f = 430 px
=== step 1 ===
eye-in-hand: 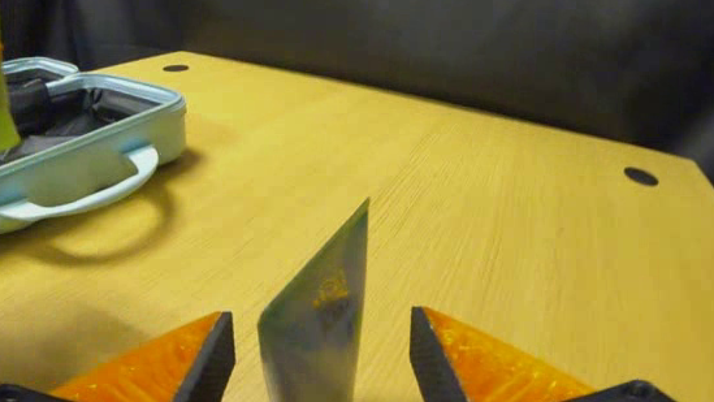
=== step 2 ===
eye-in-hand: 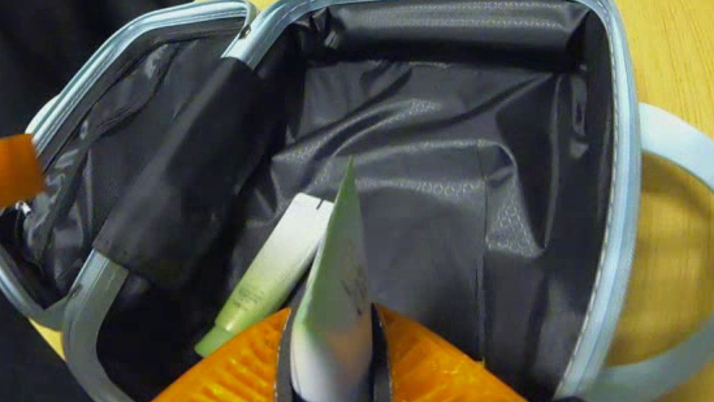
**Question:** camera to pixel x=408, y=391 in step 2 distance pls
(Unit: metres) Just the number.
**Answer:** 0.100

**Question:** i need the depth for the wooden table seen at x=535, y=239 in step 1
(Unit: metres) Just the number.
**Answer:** 0.394

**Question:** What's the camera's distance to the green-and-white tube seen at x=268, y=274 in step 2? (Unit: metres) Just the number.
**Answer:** 0.253

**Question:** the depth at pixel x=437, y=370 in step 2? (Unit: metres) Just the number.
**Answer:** 0.110

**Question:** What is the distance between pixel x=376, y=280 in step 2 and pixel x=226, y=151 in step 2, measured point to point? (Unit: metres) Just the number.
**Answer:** 0.134

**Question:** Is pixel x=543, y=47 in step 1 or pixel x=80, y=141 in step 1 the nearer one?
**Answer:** pixel x=80, y=141 in step 1

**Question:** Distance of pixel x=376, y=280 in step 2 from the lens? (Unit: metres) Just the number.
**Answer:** 0.236

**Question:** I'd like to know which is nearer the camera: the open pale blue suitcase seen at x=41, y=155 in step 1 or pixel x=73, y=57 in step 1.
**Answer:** open pale blue suitcase seen at x=41, y=155 in step 1

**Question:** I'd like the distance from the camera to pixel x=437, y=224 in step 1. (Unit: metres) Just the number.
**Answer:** 0.409

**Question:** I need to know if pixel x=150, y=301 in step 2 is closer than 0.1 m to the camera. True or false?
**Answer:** false

